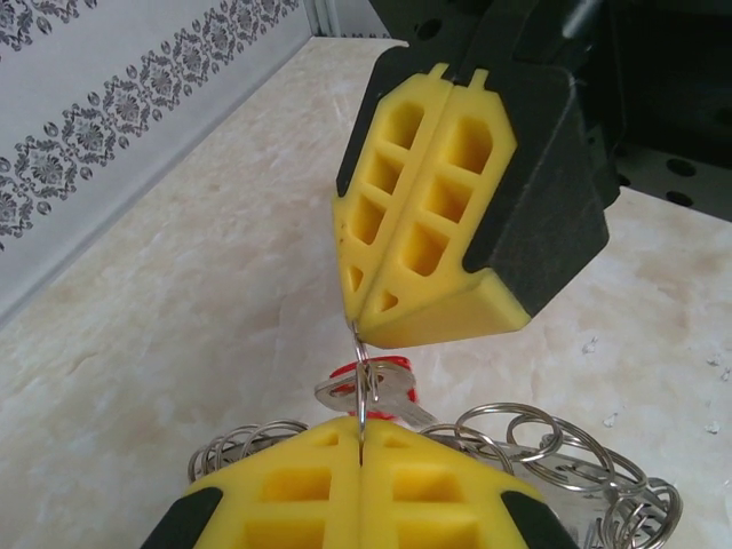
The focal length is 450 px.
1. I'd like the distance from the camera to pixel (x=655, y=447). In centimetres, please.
Approximately 25.8cm.
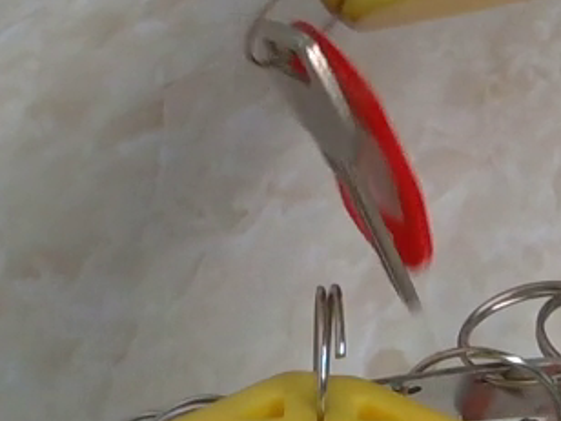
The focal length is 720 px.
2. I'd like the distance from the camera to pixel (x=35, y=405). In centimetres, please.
Approximately 31.3cm.
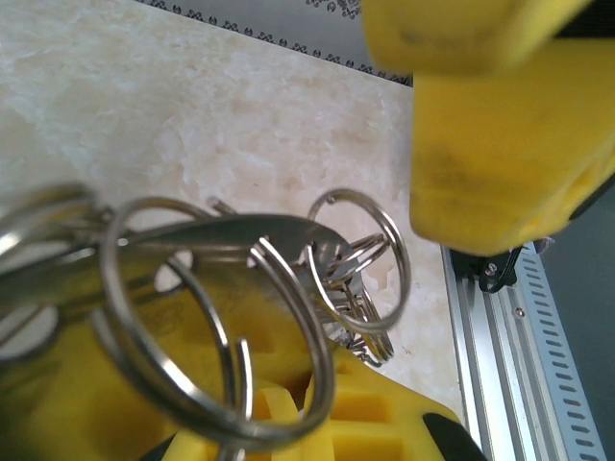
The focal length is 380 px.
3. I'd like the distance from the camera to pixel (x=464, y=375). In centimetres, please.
Approximately 33.0cm.
